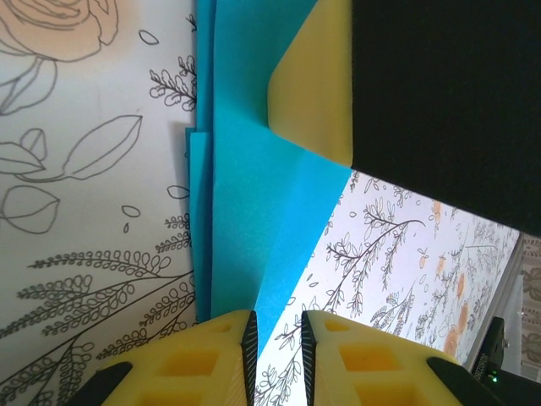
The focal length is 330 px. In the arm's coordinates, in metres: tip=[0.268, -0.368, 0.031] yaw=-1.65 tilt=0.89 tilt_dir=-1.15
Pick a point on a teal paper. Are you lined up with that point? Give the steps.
Teal paper: pixel (276, 192)
Where the gripper would land if lowered straight down: (248, 312)
Gap right in the picture: about 0.011 m
Gap up in the picture: about 0.037 m
Picture right, in the arm's axes = (cos(yaw), sin(yaw)) = (cos(-1.65), sin(-1.65)) = (-0.079, -0.997)
Picture up, in the arm's axes = (-sin(yaw), cos(yaw)) = (0.997, -0.079)
Move = gap right * picture right + gap up * picture up = 0.011 * (-0.079, -0.997) + 0.037 * (0.997, -0.079) = (0.036, -0.014) m
New position = tip + move = (0.268, -0.368) + (0.036, -0.014) = (0.304, -0.382) m
Length of the move = sqrt(0.036^2 + (-0.014)^2) = 0.039 m
Lined up (within 0.02 m)? 0.039 >= 0.02, so no
